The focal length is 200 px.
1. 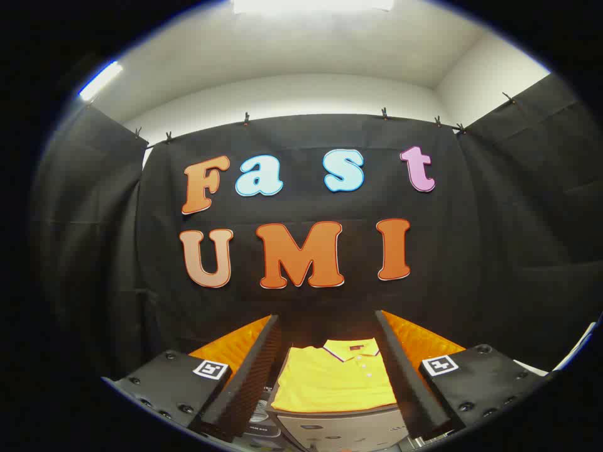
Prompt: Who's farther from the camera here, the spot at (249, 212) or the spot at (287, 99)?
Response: The spot at (287, 99).

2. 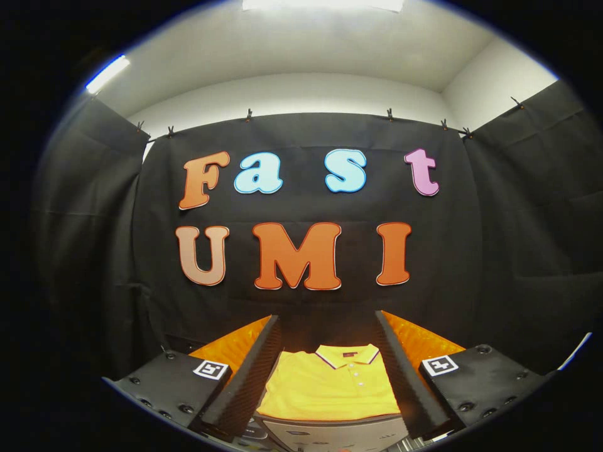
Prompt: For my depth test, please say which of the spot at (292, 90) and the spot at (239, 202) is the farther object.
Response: The spot at (292, 90).

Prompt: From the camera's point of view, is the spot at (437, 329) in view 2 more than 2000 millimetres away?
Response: Nope.

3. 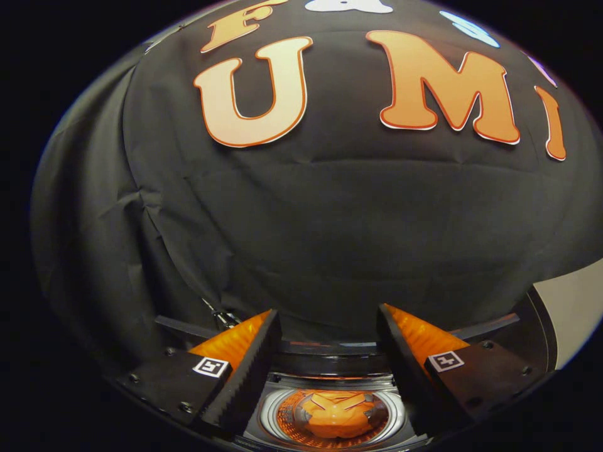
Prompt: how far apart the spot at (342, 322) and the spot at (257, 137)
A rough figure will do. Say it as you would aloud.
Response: Seven hundred eighty-eight millimetres.

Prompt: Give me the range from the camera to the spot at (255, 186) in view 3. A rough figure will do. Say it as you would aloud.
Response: Four hundred ninety-eight millimetres.

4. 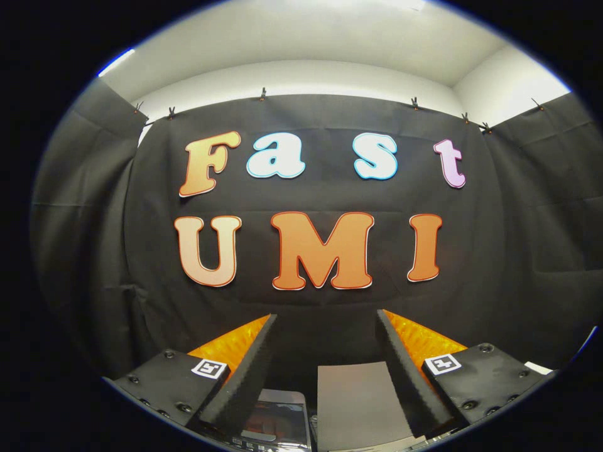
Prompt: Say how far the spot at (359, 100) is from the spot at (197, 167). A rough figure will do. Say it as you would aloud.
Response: Eight hundred sixty-nine millimetres.

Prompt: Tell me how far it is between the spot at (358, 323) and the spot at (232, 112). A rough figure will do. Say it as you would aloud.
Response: One thousand two hundred fifty-six millimetres.

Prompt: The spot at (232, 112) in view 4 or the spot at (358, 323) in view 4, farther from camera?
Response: The spot at (232, 112) in view 4.

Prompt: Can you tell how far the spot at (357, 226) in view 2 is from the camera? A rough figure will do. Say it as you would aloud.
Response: Eight hundred forty-six millimetres.

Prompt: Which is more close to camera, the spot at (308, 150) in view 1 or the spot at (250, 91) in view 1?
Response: The spot at (308, 150) in view 1.

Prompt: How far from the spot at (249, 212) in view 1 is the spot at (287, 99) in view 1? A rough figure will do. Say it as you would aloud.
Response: Nine hundred thirty millimetres.

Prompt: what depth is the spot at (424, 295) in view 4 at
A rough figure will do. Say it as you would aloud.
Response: Six hundred seventy-nine millimetres.

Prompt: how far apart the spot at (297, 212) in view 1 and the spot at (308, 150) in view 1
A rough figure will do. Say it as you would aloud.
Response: Three hundred seventy-eight millimetres.

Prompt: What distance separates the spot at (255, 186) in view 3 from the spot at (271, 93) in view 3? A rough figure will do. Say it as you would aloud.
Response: Two hundred sixty-nine millimetres.

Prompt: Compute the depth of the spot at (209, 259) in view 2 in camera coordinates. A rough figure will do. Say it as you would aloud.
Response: Eight hundred seventy millimetres.

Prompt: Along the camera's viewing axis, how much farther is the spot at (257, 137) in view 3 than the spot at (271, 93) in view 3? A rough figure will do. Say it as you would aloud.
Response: Seventy-one millimetres.

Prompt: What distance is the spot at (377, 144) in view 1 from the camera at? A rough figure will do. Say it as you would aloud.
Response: Nine hundred fifty-three millimetres.

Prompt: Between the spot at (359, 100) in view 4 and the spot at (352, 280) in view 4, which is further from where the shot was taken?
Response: The spot at (359, 100) in view 4.

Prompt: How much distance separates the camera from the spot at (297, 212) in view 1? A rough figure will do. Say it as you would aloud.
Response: Eight hundred ninety-seven millimetres.

